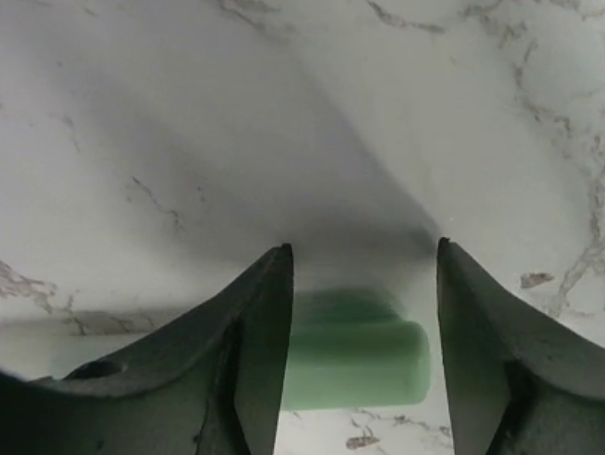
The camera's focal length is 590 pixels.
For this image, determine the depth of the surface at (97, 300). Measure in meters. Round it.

Somewhere near 0.16 m.

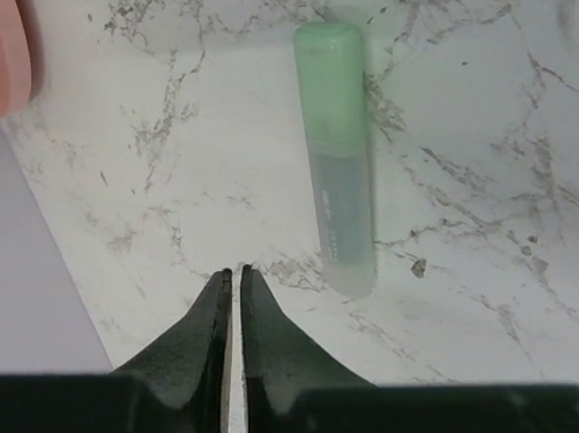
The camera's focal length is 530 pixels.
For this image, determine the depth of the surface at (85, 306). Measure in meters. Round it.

Somewhere near 0.57 m.

